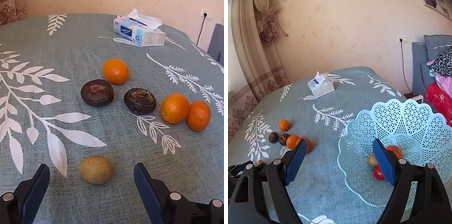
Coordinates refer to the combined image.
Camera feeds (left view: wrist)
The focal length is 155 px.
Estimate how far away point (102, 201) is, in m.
0.120
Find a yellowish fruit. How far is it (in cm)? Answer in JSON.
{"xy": [96, 169], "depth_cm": 12.0}
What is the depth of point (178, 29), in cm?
100.5
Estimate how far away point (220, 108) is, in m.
0.214
